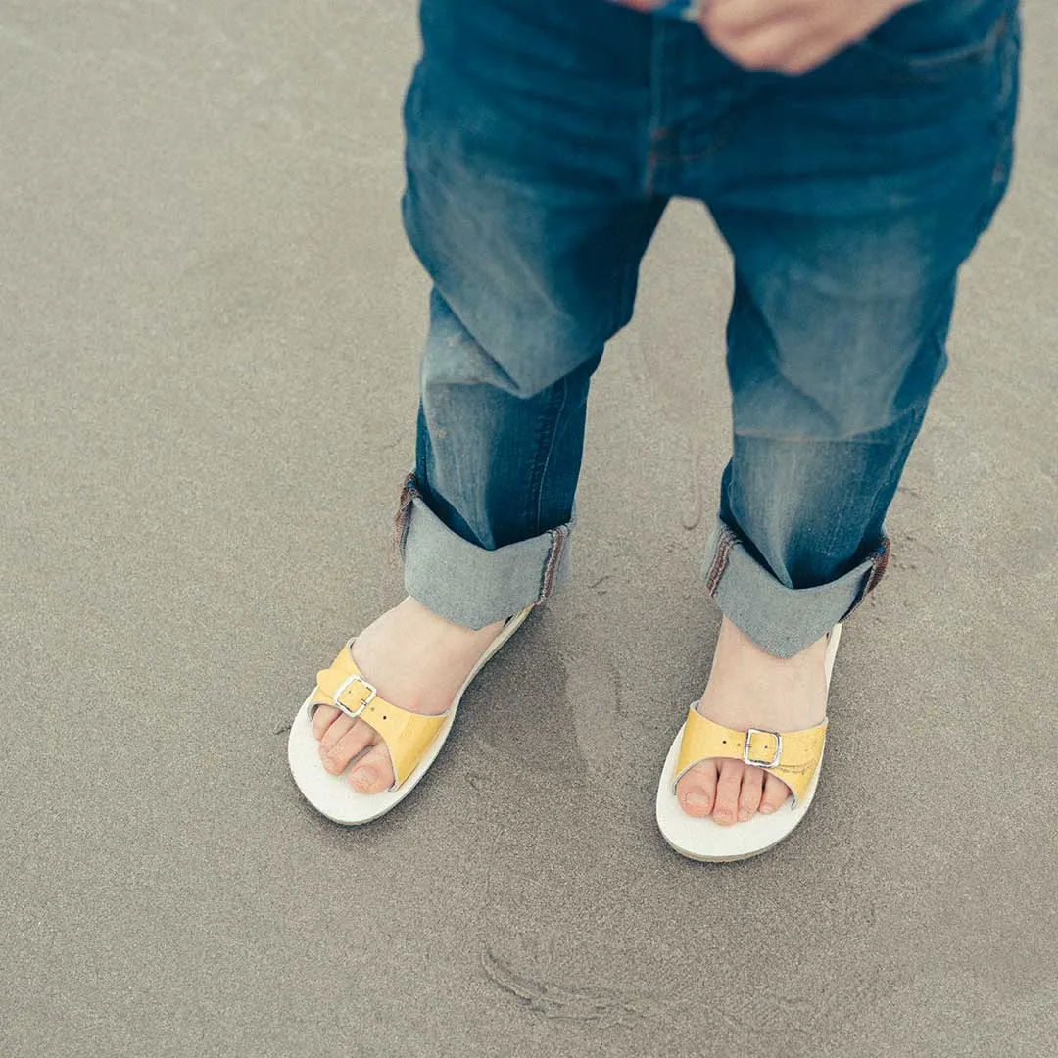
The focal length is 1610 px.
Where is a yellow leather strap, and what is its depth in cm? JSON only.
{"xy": [377, 713], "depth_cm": 72.6}
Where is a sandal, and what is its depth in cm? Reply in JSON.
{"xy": [391, 727], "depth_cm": 72.4}
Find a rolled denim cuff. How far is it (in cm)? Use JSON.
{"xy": [779, 601], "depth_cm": 69.0}
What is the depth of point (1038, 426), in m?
0.837
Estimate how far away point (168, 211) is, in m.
0.911
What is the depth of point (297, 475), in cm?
82.0
